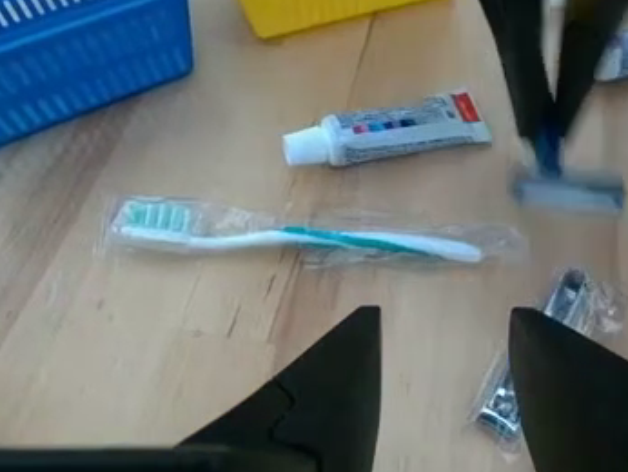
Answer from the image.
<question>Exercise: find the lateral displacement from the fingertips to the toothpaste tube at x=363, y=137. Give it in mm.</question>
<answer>Left: 25mm.</answer>
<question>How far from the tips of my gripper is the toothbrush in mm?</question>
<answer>Approx. 188mm.</answer>
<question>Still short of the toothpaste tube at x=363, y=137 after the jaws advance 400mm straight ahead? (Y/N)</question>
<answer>N.</answer>
